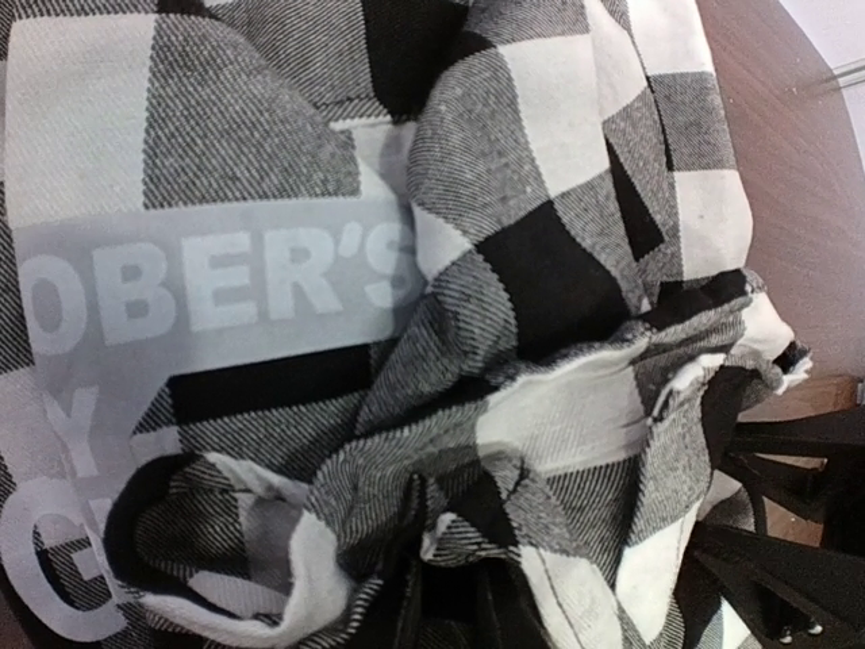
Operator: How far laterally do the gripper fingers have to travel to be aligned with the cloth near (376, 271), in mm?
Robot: 14 millimeters to the left
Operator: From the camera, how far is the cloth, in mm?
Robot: 82 millimeters
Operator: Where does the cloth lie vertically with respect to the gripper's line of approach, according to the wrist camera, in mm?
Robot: 64 millimeters up
